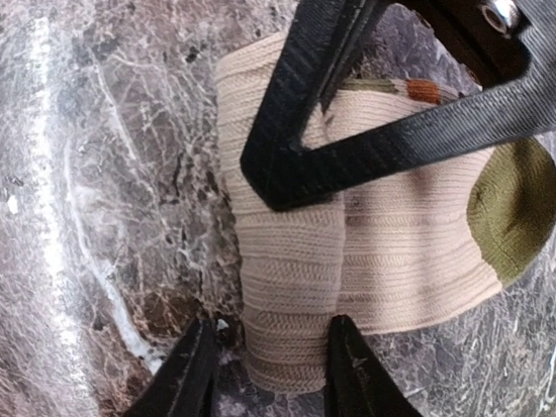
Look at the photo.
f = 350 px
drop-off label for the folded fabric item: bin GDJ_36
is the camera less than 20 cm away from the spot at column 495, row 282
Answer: yes
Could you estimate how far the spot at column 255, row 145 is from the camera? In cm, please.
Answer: approximately 7.8 cm
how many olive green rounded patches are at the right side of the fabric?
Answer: there's one.
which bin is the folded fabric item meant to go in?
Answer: it should go in bin GDJ_36.
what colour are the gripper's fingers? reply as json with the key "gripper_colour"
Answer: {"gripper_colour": "black"}
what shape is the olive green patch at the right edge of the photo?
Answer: it's rounded, with a curved edge.
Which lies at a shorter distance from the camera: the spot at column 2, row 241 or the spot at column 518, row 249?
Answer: the spot at column 2, row 241
